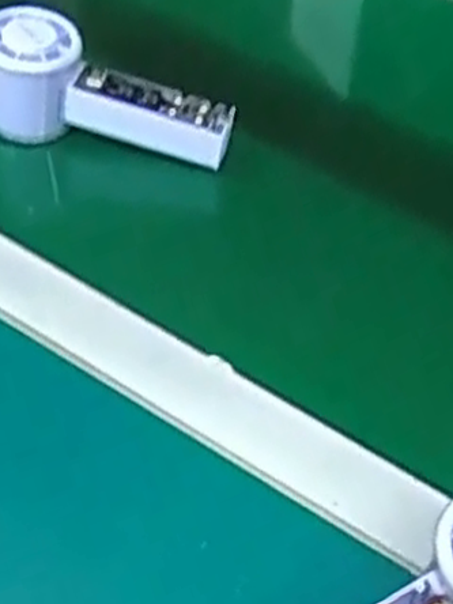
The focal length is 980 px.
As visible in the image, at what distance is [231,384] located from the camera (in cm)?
47.6

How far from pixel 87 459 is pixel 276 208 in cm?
23.3

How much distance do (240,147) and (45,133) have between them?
11.9 centimetres

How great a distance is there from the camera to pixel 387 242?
60.4cm

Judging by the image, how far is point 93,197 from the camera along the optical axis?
0.63m

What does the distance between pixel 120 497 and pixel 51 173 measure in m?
0.26

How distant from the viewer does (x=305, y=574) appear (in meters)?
0.42

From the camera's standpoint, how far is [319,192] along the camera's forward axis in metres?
0.61

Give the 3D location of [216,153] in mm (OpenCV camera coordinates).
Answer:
(-5, -88, 584)

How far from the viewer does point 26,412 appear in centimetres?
45.8

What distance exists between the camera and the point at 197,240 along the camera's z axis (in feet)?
2.08

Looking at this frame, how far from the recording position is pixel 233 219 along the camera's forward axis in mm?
624

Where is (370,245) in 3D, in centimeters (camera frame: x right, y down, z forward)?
(9.0, -3.5, 60.9)

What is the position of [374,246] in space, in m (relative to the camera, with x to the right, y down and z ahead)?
(0.092, -0.034, 0.607)

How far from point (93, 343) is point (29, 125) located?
169mm

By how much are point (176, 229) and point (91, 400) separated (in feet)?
0.66

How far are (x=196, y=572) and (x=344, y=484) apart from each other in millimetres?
78

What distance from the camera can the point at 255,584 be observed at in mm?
417
